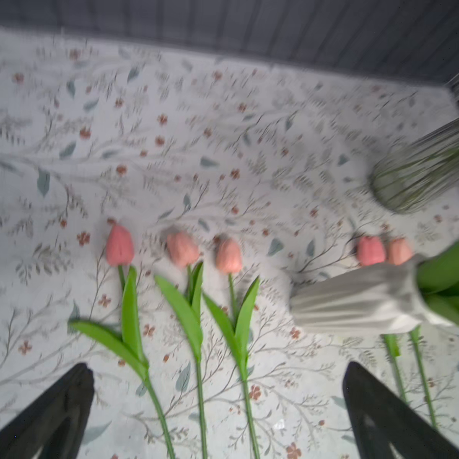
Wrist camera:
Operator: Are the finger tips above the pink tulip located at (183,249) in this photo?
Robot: No.
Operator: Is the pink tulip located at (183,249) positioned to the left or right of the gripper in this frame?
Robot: Left.
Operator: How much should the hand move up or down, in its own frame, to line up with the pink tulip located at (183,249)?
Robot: Down 7.7 centimetres.
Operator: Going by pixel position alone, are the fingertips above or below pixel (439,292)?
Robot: Below.
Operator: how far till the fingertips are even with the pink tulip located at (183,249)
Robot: 21.1 centimetres.
